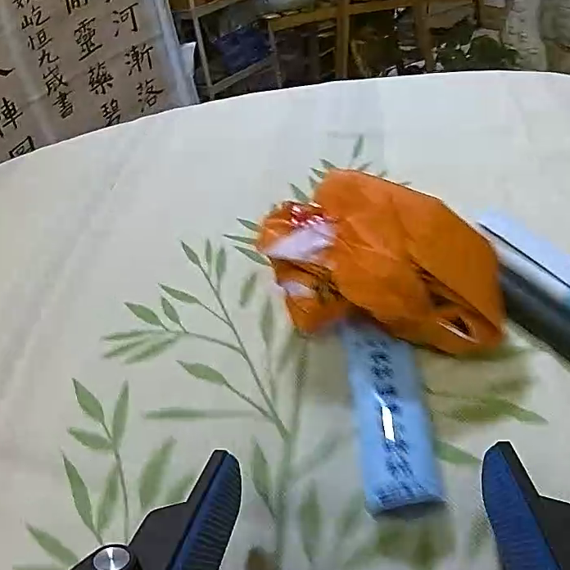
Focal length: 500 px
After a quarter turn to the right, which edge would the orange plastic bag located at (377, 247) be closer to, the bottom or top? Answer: Bottom
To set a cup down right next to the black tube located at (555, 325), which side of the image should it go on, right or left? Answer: Right
